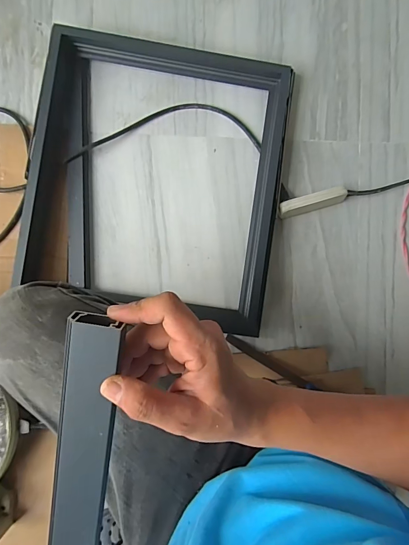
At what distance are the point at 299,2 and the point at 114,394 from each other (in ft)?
3.031

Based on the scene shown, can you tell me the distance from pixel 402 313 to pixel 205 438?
681mm

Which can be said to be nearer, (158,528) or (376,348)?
(158,528)

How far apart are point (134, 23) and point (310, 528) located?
3.032 feet

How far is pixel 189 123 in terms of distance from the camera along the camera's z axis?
764 millimetres

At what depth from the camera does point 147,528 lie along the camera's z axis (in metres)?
0.371

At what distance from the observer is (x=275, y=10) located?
0.777 metres

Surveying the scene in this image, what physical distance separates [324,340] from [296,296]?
117 millimetres

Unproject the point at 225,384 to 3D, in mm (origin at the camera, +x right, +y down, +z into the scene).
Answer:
(15, 79, 244)

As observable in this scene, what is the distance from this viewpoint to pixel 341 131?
0.782m

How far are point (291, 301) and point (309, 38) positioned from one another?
587 millimetres

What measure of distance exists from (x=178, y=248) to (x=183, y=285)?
0.083 m

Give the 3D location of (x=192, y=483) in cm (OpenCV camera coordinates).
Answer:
(-1.3, 22.6, 37.3)

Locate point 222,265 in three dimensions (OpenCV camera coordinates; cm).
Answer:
(3.9, -1.4, 76.4)

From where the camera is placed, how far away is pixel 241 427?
0.827 feet

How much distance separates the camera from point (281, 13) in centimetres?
77.7

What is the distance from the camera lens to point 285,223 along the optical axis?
772 mm

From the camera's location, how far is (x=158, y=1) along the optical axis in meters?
0.768

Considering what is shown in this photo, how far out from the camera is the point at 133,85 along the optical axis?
2.485 ft

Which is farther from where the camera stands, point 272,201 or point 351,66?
point 351,66

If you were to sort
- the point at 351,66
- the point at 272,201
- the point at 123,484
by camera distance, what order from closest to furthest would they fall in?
the point at 123,484
the point at 272,201
the point at 351,66

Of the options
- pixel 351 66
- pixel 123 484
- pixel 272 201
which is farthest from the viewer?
pixel 351 66
